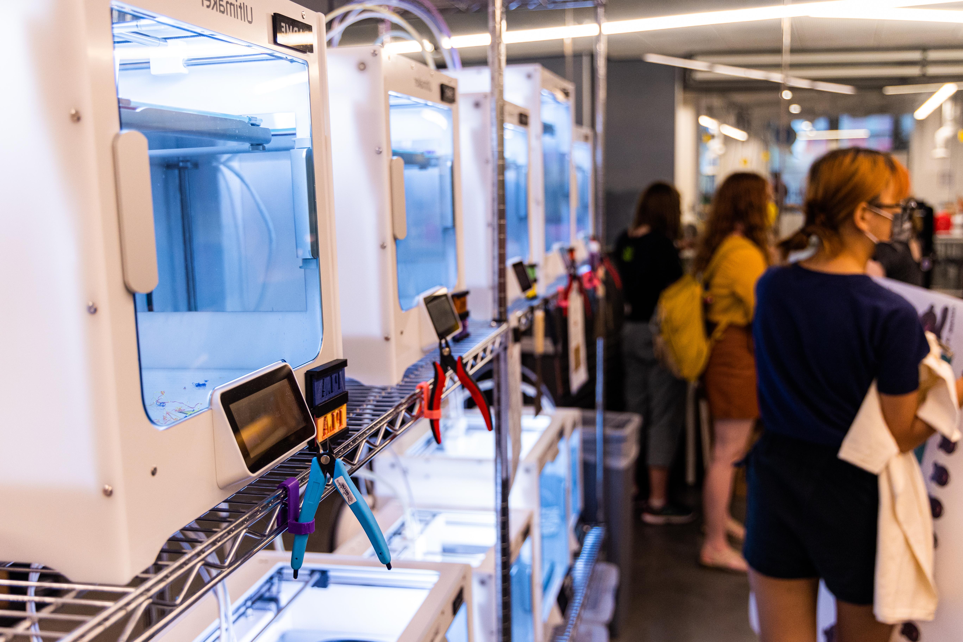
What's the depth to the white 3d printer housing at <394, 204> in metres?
1.49
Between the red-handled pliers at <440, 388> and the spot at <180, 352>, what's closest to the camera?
spot at <180, 352>
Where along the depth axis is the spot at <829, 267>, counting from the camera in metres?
1.99
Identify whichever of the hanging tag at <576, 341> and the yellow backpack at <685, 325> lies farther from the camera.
yellow backpack
